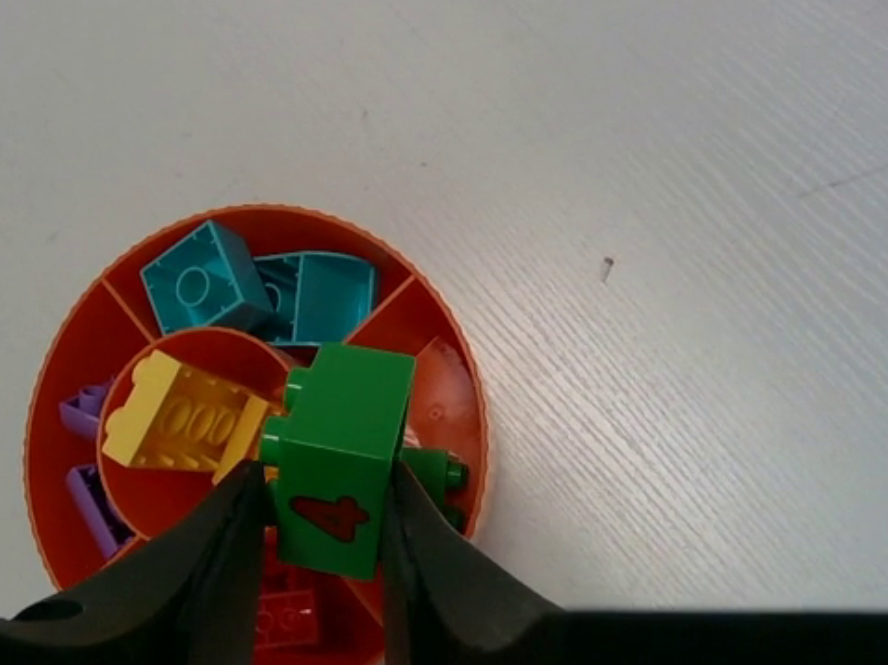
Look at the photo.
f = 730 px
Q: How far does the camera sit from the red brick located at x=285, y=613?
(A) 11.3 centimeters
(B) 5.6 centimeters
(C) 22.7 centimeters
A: C
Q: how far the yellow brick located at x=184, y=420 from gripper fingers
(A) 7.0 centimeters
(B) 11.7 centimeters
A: A
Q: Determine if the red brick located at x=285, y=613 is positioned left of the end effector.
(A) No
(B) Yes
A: B
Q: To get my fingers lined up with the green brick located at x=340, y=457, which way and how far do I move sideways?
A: right 0.4 centimeters
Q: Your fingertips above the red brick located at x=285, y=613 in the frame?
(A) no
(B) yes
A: B
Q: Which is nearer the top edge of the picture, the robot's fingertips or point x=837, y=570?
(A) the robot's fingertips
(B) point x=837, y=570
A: A
